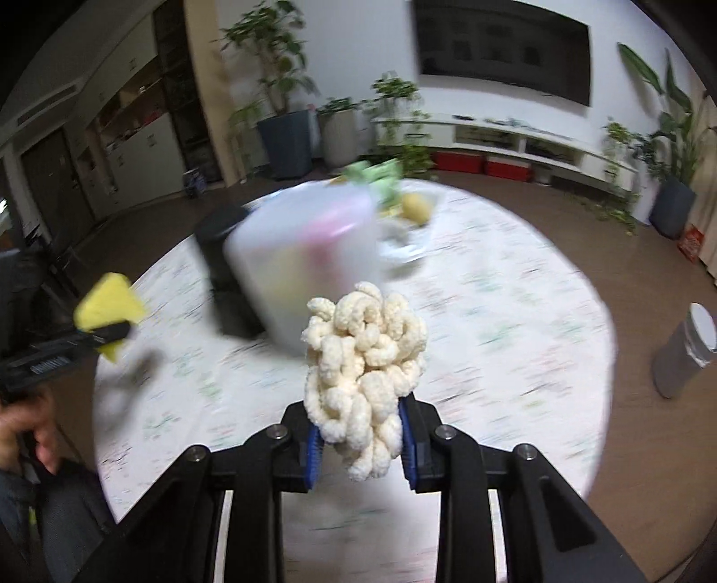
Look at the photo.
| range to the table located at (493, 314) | 9.9 inches |
